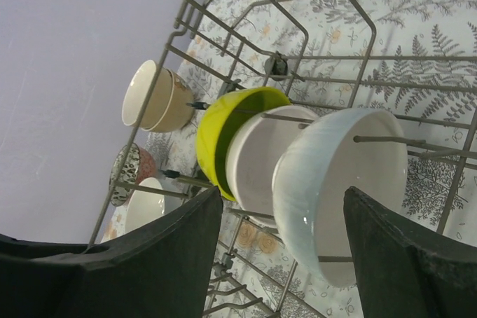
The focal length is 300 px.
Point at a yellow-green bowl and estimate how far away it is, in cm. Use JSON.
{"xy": [238, 105], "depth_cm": 25.4}
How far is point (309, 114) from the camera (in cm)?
26.4
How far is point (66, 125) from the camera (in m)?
0.591
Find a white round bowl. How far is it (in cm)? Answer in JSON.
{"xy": [327, 164], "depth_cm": 15.8}
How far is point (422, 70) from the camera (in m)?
0.290
